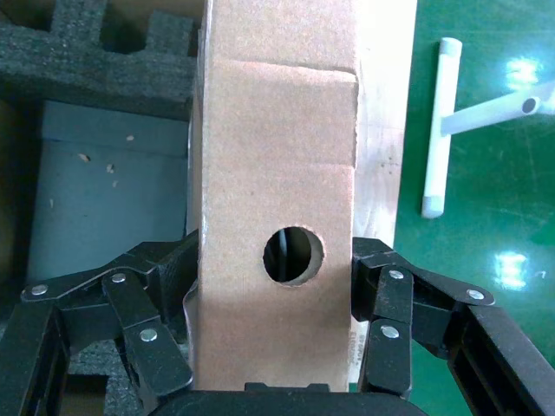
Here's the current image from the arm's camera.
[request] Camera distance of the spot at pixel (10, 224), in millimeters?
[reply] Approx. 392 mm
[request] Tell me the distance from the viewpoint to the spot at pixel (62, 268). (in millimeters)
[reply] Approx. 403 mm
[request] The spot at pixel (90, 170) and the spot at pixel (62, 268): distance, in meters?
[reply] Approx. 0.115 m
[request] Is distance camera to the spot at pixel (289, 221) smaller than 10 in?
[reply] Yes
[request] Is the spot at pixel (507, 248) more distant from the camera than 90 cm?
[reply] Yes
